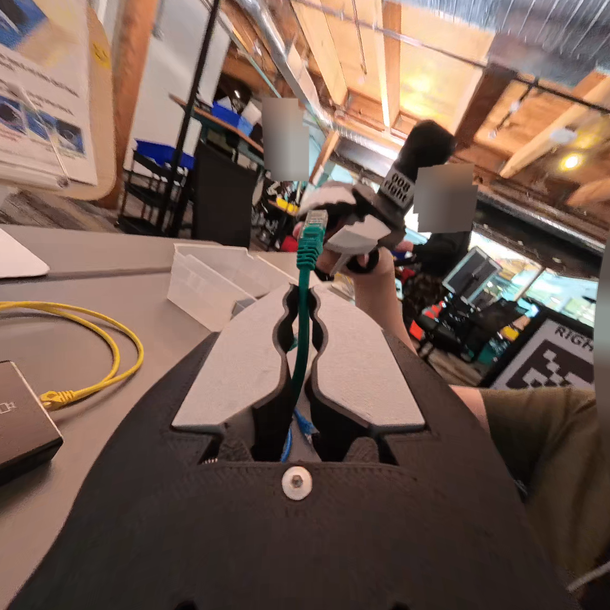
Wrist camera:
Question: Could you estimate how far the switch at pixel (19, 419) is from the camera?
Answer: 18.2 centimetres

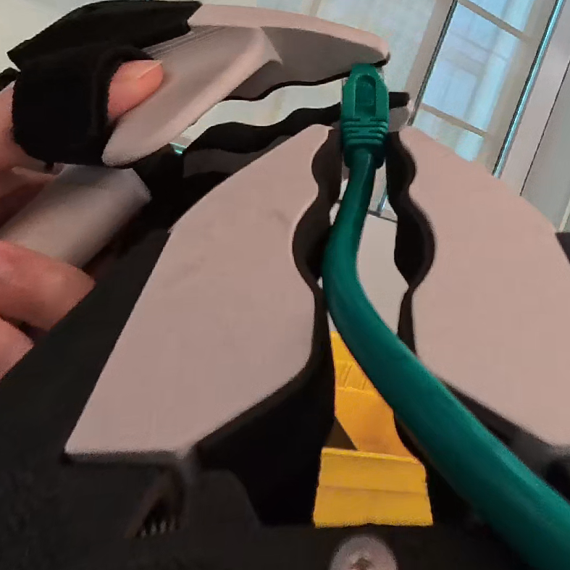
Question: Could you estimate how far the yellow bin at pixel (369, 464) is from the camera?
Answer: 38.7 centimetres

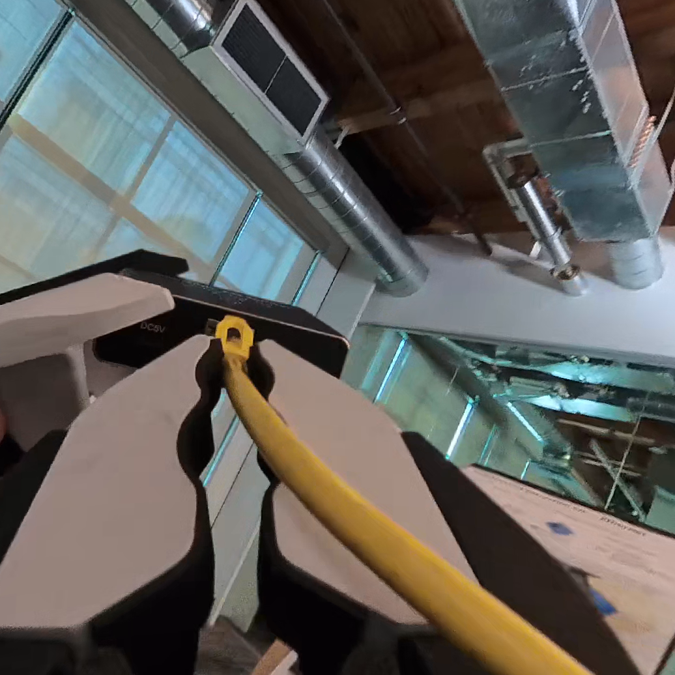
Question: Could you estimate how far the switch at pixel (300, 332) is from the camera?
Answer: 16.7 centimetres

